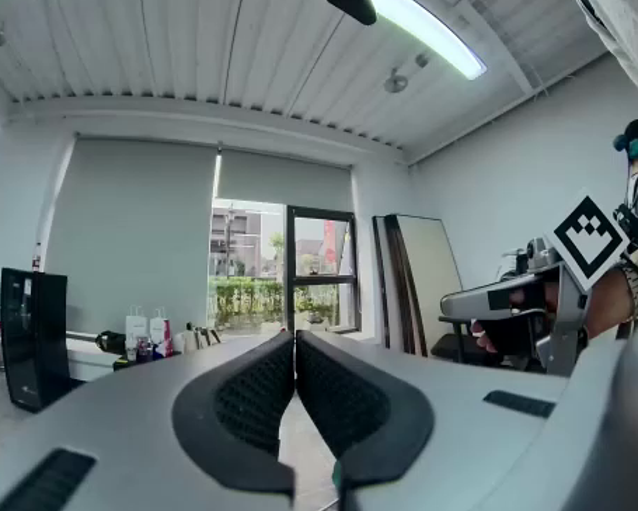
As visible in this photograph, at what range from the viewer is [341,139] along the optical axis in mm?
2457

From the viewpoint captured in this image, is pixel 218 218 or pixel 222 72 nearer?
pixel 222 72

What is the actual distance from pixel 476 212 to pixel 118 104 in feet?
14.646

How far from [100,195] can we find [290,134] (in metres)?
2.278

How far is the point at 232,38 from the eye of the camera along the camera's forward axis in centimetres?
107.6

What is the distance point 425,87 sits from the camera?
5.459ft

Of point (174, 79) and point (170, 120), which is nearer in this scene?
point (174, 79)

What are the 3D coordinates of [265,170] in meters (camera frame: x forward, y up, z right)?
(2.359, 1.023, -0.635)

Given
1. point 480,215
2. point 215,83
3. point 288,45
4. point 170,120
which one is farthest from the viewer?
point 480,215

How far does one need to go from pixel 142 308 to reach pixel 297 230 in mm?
1924

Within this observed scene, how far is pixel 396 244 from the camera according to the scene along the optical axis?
2532mm

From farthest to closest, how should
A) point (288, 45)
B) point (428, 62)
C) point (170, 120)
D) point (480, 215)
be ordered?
1. point (480, 215)
2. point (170, 120)
3. point (428, 62)
4. point (288, 45)

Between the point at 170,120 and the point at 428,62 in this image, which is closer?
the point at 428,62

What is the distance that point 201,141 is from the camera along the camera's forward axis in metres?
1.950

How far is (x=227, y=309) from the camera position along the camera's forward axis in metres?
2.137

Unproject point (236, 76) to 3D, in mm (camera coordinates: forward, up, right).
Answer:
(1483, 1683, -753)

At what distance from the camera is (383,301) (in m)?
2.497

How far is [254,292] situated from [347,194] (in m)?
1.766

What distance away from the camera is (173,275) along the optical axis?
184.8 centimetres

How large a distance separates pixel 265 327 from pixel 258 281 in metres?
0.534

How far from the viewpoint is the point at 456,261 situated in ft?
8.690

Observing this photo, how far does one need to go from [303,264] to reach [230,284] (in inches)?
34.89

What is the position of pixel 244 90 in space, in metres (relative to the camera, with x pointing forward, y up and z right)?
(1.675, 1.666, -0.727)
